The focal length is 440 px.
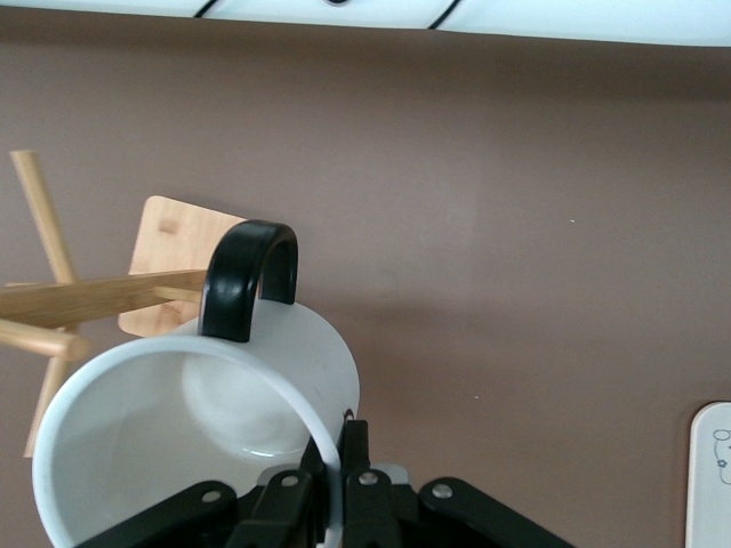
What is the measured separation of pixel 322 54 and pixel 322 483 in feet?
1.556

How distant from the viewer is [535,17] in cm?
45.9

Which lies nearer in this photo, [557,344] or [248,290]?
[248,290]

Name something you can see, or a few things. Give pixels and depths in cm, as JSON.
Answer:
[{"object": "cup", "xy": [138, 434], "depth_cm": 17.3}, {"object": "rack", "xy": [93, 299], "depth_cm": 29.0}]

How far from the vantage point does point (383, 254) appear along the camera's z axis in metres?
0.495

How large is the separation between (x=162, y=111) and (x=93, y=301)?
0.294 metres

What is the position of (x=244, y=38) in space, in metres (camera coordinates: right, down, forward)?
(-0.138, -0.268, 0.489)

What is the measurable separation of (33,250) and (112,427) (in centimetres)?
46.8

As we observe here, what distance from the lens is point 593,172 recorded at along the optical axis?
1.585ft

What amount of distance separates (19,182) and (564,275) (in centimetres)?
62.9

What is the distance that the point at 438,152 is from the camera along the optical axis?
1.600ft

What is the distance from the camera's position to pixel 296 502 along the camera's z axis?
0.351 feet

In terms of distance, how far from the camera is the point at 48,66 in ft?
1.630

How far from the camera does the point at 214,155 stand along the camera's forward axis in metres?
0.496

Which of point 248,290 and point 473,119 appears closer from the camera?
point 248,290

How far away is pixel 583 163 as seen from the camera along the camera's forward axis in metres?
0.483

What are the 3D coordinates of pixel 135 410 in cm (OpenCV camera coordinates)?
(-9.0, 5.1, 16.9)
